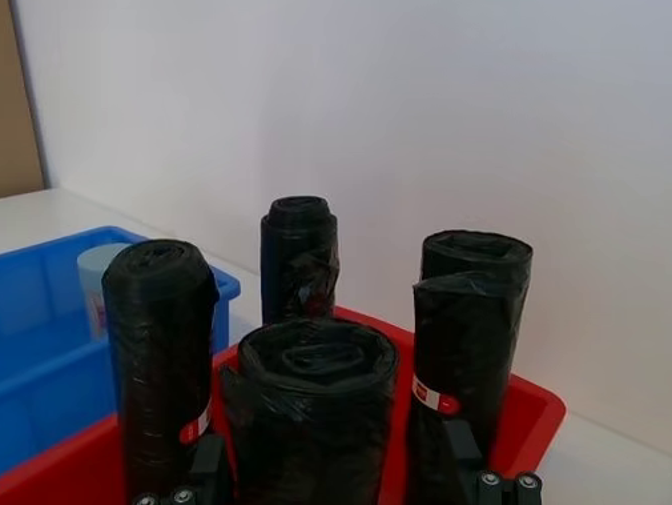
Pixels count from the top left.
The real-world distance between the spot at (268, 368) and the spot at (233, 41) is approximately 42.1 centimeters.
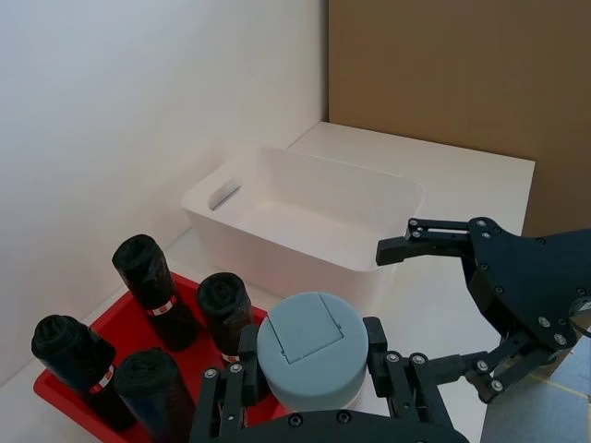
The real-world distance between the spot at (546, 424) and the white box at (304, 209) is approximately 88.3 centimeters.
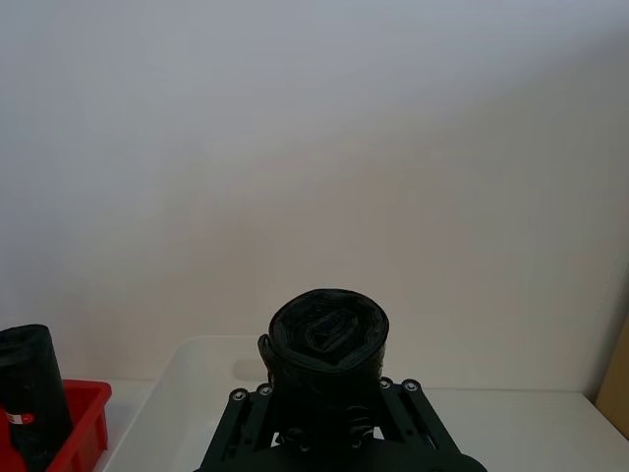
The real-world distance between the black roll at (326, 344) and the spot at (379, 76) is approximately 35.8 centimeters.
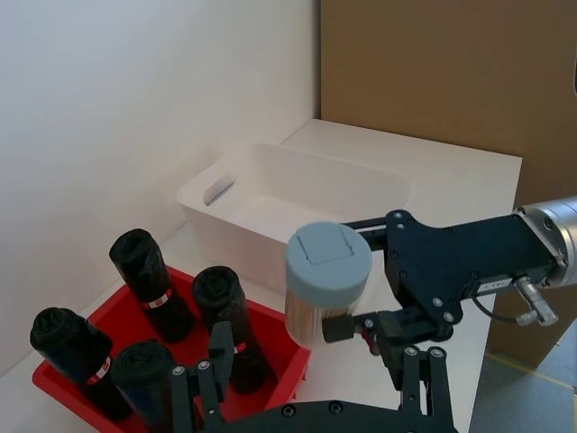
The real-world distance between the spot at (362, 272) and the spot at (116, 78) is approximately 42.1 centimeters.
